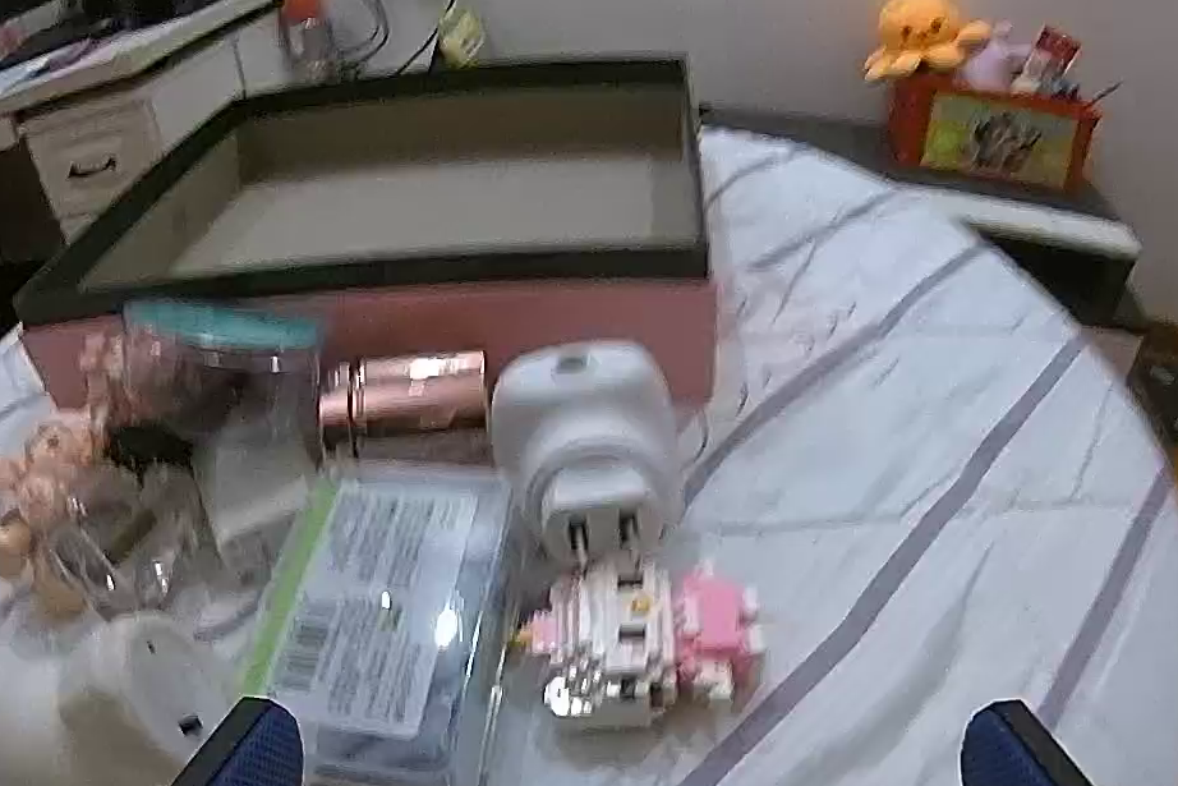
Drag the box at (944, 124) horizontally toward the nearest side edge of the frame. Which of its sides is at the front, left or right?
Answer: right
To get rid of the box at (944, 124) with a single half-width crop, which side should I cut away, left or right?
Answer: right
